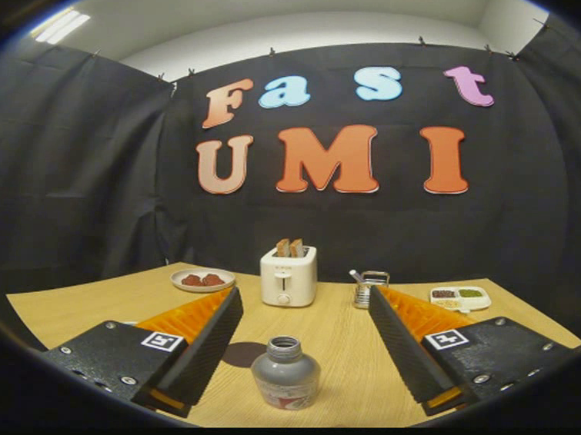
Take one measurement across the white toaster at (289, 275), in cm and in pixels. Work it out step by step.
Physical span ~ 14.4 cm
Edges: (261, 276), (316, 275)
Span in the image = sqrt((316 - 261)**2 + (276 - 275)**2) = 55 px
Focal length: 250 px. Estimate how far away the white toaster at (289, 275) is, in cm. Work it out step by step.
Distance from the camera = focal length * physical span / span in the image = 250 * 14.4 / 55 = 65.5 cm
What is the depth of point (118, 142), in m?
0.916
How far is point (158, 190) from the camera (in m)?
1.110
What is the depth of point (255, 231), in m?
1.035
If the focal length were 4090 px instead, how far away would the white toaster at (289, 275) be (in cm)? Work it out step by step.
Distance from the camera = focal length * physical span / span in the image = 4090 * 14.4 / 55 = 1070.8 cm
